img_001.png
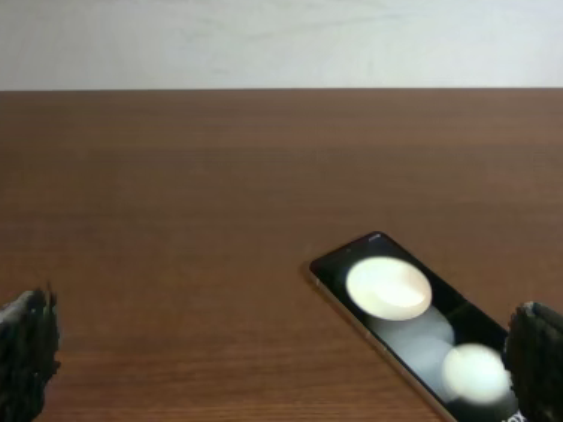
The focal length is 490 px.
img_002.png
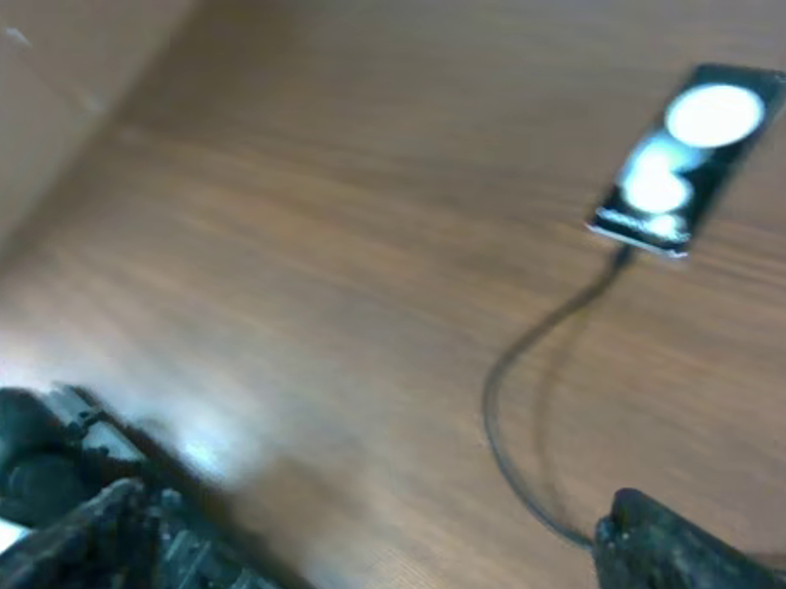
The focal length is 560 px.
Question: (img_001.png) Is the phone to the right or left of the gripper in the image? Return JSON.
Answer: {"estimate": "right"}

